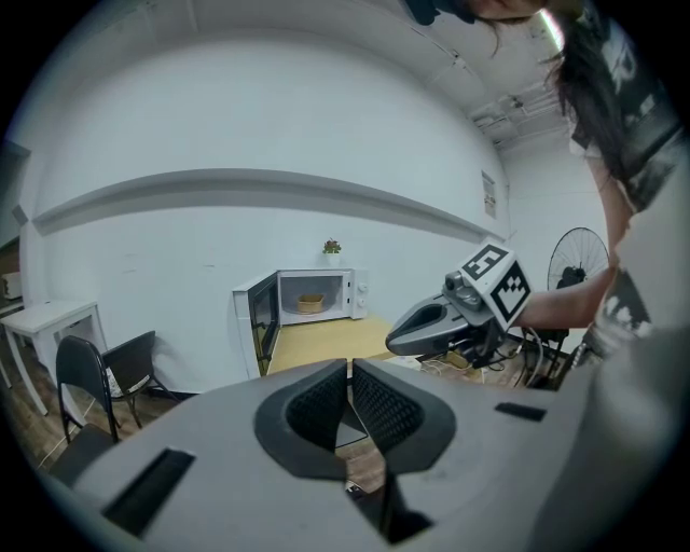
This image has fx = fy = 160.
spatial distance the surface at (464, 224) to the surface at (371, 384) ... 195.1cm
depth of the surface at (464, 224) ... 146.8cm
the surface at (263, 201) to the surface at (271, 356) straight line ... 84.9cm
